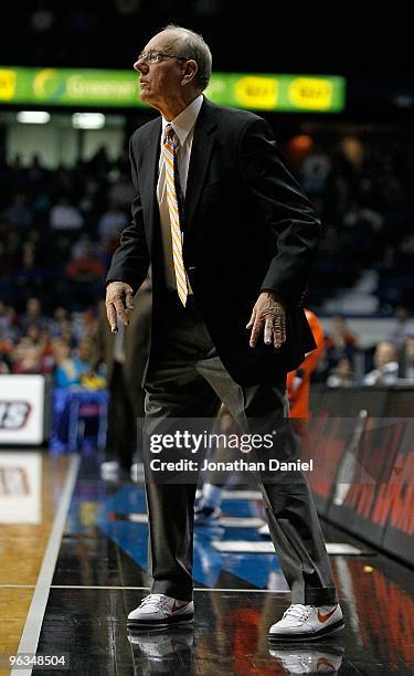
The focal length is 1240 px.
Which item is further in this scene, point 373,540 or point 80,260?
point 80,260

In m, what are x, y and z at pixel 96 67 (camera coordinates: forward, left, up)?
(25.02, 2.22, 5.43)

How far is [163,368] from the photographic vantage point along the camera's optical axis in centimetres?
485

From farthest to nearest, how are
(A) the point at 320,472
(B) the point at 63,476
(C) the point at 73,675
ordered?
(B) the point at 63,476, (A) the point at 320,472, (C) the point at 73,675

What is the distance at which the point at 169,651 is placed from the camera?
436 cm

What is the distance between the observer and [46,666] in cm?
404

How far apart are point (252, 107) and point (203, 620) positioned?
68.6 ft

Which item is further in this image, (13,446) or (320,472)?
(13,446)

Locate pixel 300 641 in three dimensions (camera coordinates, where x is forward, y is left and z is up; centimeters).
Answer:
(451, -34, -110)

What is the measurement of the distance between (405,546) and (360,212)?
20.7 metres

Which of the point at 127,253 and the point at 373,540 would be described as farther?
the point at 373,540

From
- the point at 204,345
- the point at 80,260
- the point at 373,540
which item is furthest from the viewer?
the point at 80,260

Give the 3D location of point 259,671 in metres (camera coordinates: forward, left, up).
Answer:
(4.09, -0.17, -1.10)

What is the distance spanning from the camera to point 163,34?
15.2 feet

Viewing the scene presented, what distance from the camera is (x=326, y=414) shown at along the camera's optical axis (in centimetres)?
1048

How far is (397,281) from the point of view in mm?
23641

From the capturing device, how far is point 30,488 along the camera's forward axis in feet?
35.2

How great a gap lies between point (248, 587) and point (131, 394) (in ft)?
19.0

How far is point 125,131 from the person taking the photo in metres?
32.8

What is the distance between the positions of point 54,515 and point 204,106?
4.68 metres

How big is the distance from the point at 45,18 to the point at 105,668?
2488 centimetres

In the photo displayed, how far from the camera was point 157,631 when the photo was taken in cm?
470

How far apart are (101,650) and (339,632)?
967 millimetres
